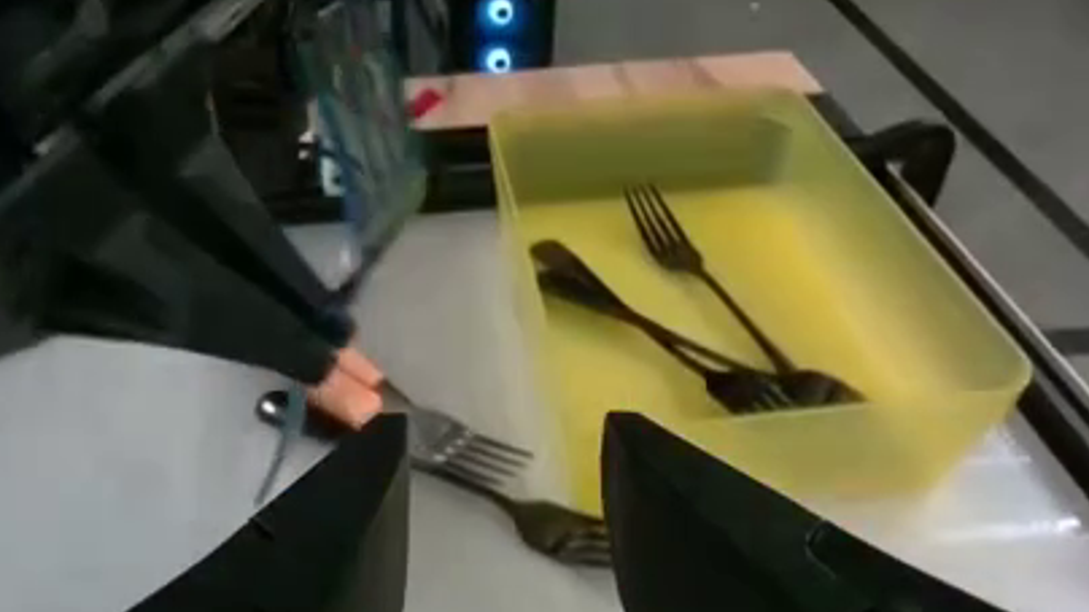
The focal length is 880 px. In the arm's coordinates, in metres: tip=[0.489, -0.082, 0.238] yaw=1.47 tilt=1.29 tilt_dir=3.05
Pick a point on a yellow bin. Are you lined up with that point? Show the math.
Yellow bin: pixel (853, 235)
Going straight down, the gripper lands: below the image
Error right in the image ≈ 0.205 m
Error up in the image ≈ 0.334 m
Image right, in the arm's axes = (cos(yaw), sin(yaw)) = (cos(1.47), sin(1.47)) = (0.101, 0.995)
Image up, in the arm's axes = (-sin(yaw), cos(yaw)) = (-0.995, 0.101)
Move = error right * image right + error up * image up = 0.205 * (0.101, 0.995) + 0.334 * (-0.995, 0.101) = (-0.312, 0.238) m
New position = tip + move = (0.489, -0.082) + (-0.312, 0.238) = (0.177, 0.156) m
Length of the move = sqrt((-0.312)^2 + 0.238^2) = 0.392 m
Lined up (within 0.02 m)? 0.392 >= 0.02, so no
